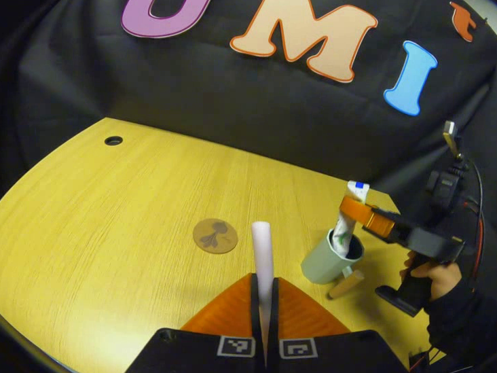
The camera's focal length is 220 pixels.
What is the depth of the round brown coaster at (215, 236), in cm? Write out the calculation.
Physical span ≈ 8.3 cm
Opposite edges: (192, 234), (238, 238)
Span in the image = sqrt((238 - 192)^2 + (238 - 234)^2) = 46 px
Distance from the camera = focal length * physical span / span in the image = 220 * 8.3 / 46 = 39.7 cm
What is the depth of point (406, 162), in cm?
68.0
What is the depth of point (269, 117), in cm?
60.3
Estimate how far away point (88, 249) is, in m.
0.25
